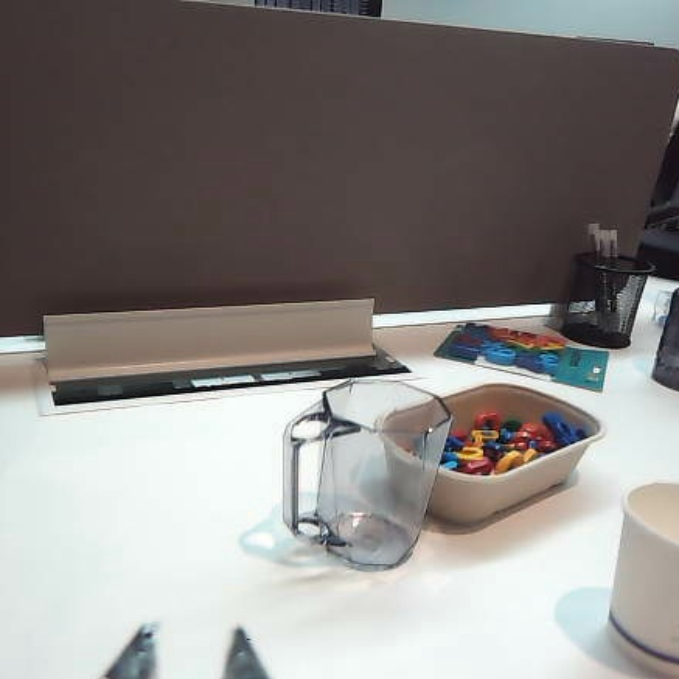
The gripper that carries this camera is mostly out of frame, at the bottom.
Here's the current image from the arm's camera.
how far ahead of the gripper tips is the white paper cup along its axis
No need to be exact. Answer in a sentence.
For the fingertips to be even with the white paper cup, the arm must advance 194 mm.
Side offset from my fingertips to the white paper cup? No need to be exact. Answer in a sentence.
The left/right displacement of the white paper cup relative to the tool tip is 218 mm to the right.
